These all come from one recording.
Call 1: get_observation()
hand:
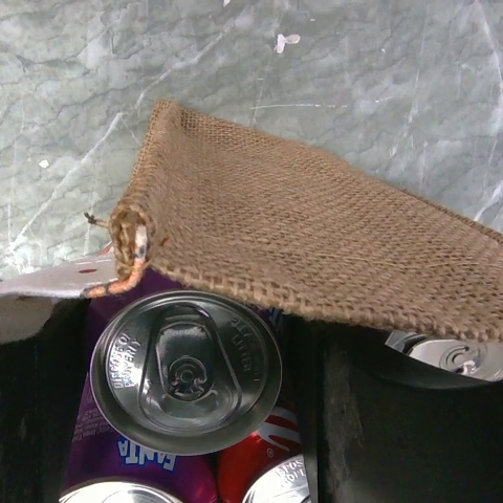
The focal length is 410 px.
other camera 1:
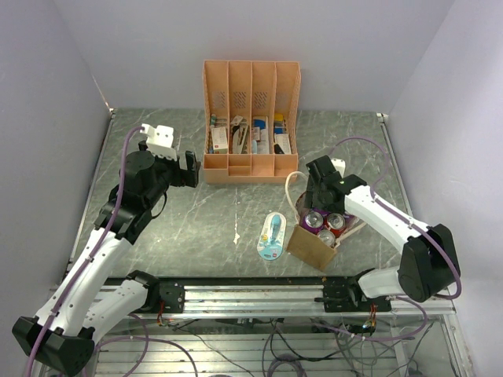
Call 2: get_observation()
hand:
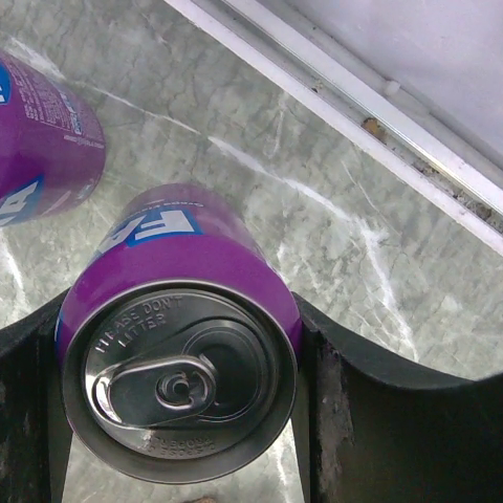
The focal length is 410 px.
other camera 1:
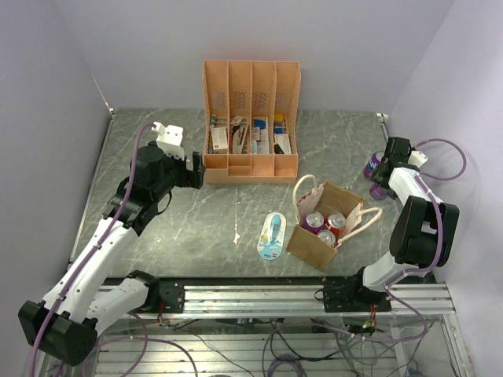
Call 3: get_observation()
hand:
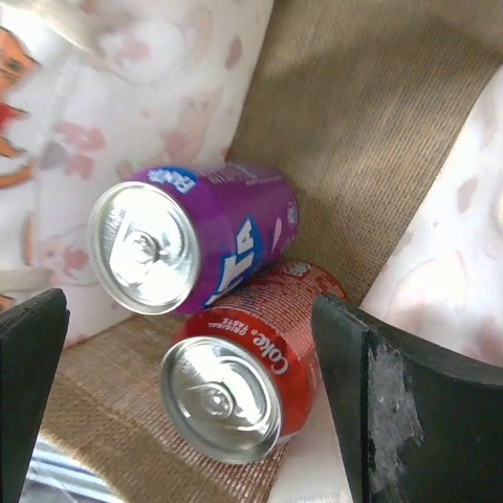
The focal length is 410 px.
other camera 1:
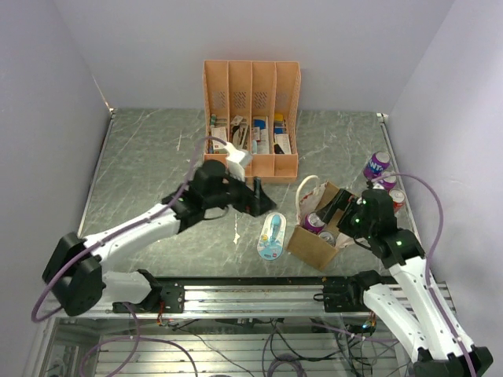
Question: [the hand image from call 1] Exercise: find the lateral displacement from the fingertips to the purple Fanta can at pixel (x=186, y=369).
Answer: left 0.002m

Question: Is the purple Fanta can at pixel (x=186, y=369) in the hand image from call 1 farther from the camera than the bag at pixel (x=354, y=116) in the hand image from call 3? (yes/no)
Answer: no

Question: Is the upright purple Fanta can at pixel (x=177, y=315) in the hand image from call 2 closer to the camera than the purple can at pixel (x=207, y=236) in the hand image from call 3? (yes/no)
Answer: yes

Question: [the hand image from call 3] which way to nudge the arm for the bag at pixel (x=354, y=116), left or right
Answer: right

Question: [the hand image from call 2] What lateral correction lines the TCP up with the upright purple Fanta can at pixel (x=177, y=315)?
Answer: left 0.003m

